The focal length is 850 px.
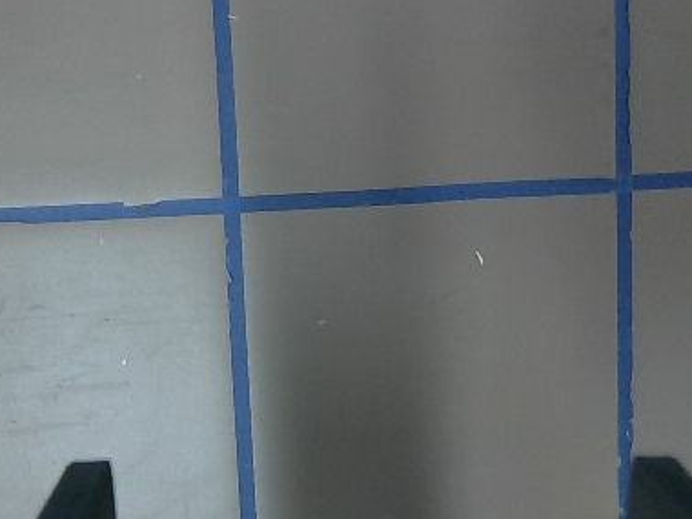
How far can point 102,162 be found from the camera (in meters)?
0.493

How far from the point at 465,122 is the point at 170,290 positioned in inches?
7.97

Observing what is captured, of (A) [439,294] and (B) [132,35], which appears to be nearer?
(B) [132,35]

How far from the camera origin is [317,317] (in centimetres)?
51.5

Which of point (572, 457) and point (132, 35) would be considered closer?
point (132, 35)

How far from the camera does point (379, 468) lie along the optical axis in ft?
1.730

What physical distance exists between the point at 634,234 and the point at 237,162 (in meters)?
0.246

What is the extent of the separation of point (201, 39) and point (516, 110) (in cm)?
19.1

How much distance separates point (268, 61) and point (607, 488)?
1.110 ft

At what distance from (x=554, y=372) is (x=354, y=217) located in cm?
15.8

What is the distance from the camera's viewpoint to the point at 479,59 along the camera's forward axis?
0.512 meters

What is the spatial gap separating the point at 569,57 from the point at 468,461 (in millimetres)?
254

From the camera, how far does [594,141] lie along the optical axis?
52.4 centimetres

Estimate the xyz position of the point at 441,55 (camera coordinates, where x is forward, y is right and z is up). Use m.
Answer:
(0.509, 0.056, 0.121)

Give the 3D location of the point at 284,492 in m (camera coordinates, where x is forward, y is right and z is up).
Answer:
(0.522, -0.038, -0.144)

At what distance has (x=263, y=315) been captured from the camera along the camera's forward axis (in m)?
0.511

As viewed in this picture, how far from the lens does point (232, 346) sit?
51.1 cm

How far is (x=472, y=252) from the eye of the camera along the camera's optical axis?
0.522 meters

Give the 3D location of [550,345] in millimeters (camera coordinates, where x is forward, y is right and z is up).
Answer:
(532, 126, -53)

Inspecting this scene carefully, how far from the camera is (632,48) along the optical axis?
522mm
